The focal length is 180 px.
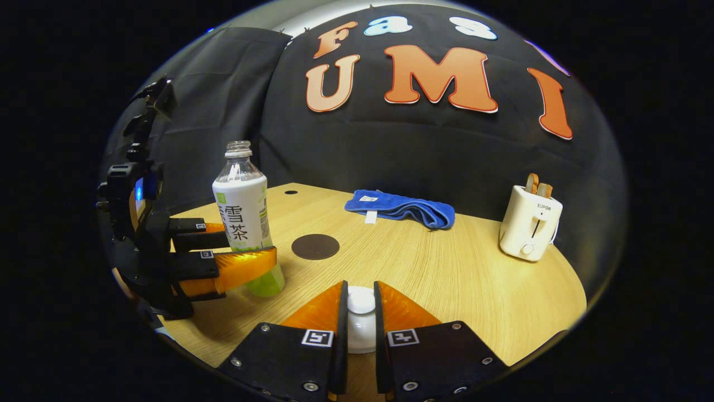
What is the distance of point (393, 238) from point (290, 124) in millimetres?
714

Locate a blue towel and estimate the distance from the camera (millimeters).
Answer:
(398,208), 488 millimeters

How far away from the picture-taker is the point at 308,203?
0.577 metres

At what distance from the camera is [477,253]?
304 mm

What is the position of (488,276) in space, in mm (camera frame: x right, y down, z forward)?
(228, 142, 229)

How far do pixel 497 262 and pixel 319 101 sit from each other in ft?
2.672

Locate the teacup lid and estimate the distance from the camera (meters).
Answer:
[361, 302], 0.114 meters

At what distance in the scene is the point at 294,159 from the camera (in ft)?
2.504

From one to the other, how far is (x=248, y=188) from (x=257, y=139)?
0.902m

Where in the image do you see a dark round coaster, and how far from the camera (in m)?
(315, 246), 0.340 m

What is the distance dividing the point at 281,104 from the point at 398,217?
2.662 ft

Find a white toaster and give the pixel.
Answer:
(529,229)

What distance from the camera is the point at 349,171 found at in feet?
2.105

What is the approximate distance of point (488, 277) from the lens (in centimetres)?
22.8

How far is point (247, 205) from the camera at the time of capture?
6.12 inches

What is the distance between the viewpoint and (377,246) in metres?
0.351

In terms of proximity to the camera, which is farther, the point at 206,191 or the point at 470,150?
the point at 206,191

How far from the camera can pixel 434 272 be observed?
10.38 inches

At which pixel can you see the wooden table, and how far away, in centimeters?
[474, 279], 23.0 centimeters

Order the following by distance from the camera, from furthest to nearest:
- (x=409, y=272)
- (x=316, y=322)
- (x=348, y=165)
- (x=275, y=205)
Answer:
(x=348, y=165) → (x=275, y=205) → (x=409, y=272) → (x=316, y=322)

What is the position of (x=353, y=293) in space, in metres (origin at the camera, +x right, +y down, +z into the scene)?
(-0.004, 0.079, 0.126)

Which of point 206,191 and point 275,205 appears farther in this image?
point 206,191
